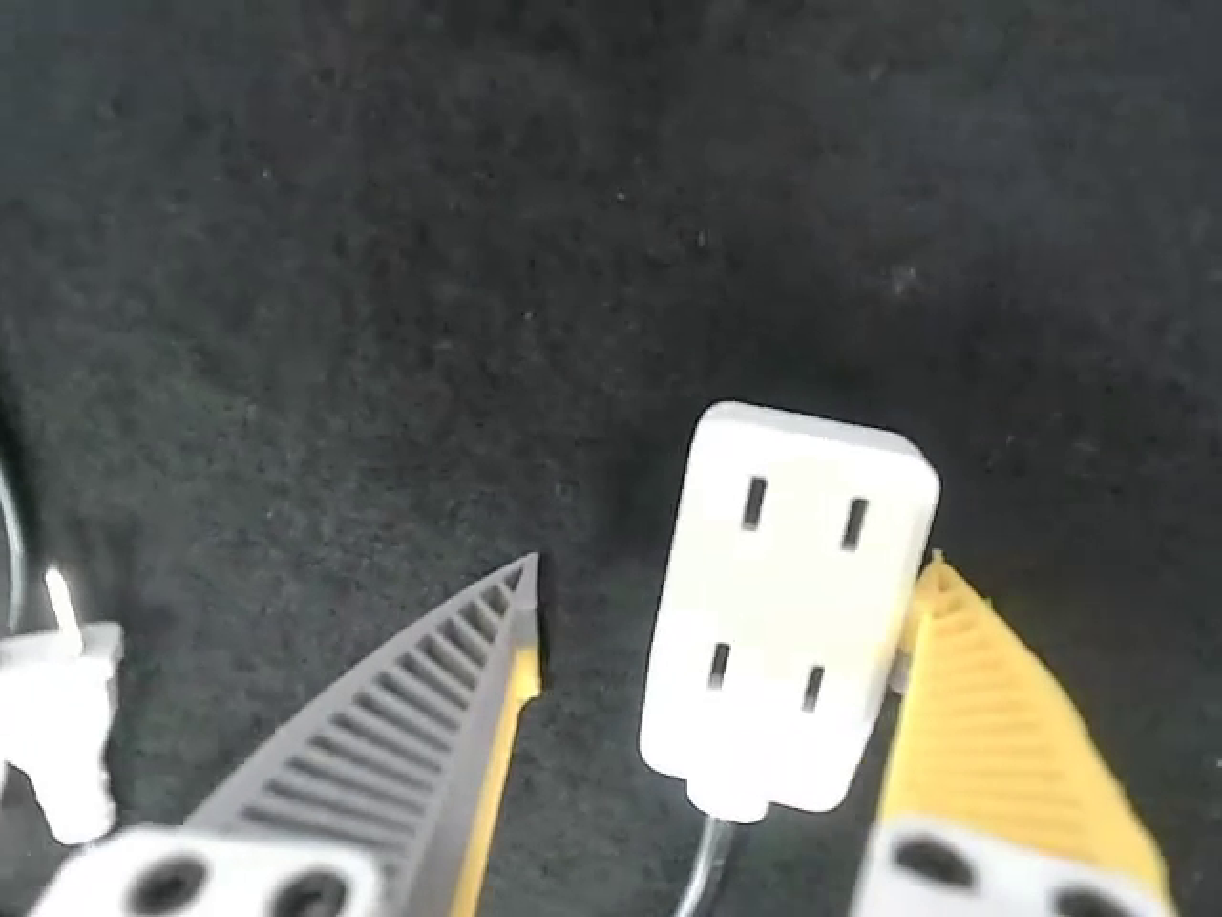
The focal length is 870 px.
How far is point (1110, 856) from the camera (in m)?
0.072
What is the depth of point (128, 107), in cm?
13.5
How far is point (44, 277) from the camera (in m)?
0.143
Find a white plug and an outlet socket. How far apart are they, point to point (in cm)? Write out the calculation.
White plug: pixel (58, 734), depth ≈ 15.1 cm
Outlet socket: pixel (795, 595), depth ≈ 11.4 cm
Difference in the image plane ≈ 12.3 cm
Depth difference = 15.1 - 11.4 = 3.7 cm
Straight-line distance = √(difference in the image plane² + depth difference²) = √(12.3² + 3.7²) = 12.8 cm
